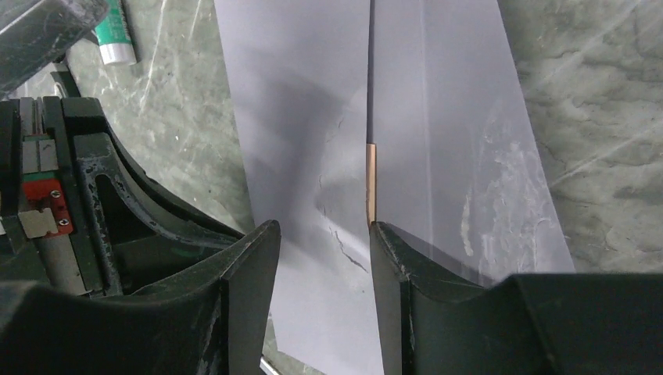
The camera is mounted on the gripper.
On which side, left or right, of the fingers is the green-and-white glue stick seen at <116, 47>? Use a full sentence.
Aligning the TCP with the green-and-white glue stick seen at <116, 47> requires a shift to the left.
